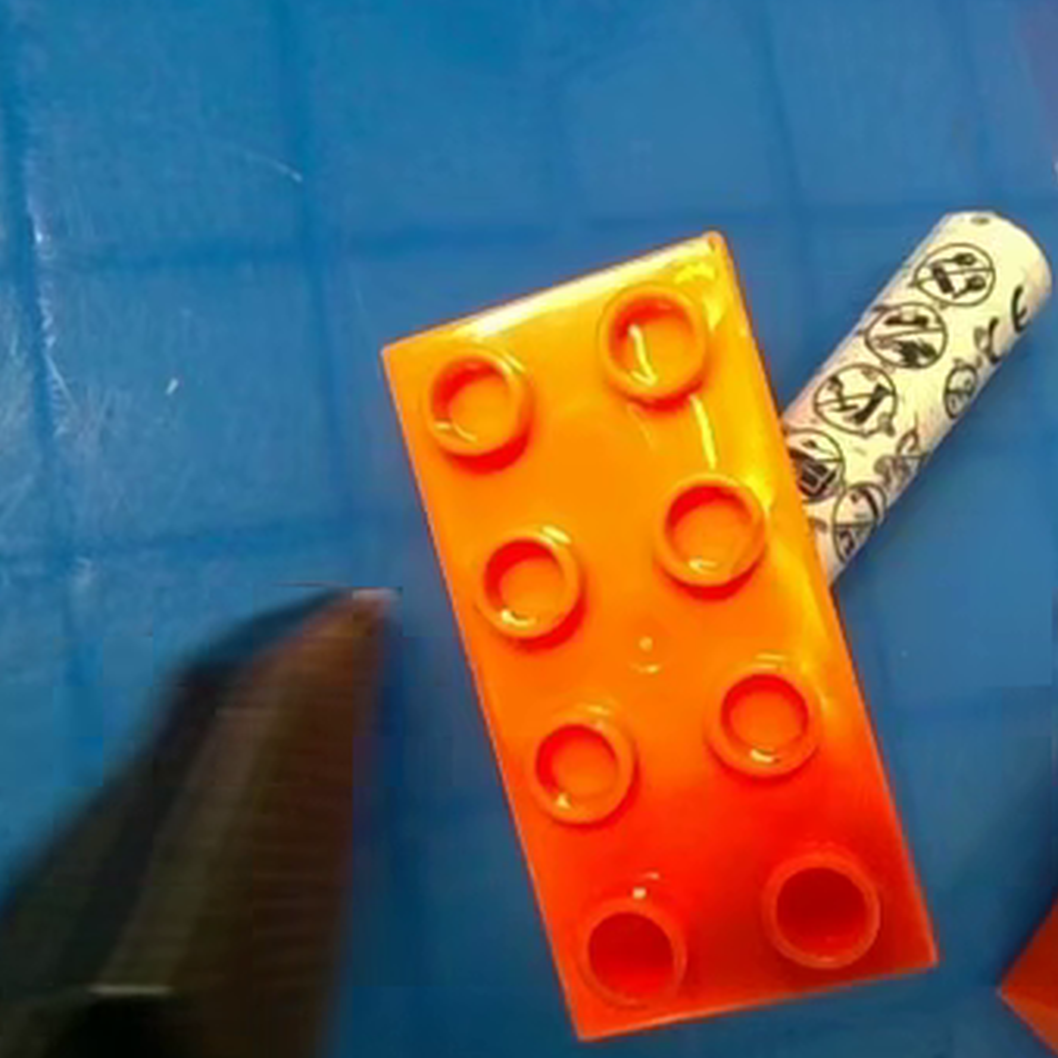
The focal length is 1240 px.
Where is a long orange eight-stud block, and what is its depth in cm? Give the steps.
Position in the image: (653, 641)
Edges: (548, 292), (761, 1007)
Span in pixels = sqrt((761 - 548)^2 + (1007 - 292)^2) = 746 px
Actual span ≈ 6.2 cm
Distance = focal length * actual span / span in pixels = 1240 * 6.2 / 746 = 10.3 cm
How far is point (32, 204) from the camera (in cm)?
11.3
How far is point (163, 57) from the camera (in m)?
0.118
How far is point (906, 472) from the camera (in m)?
0.118
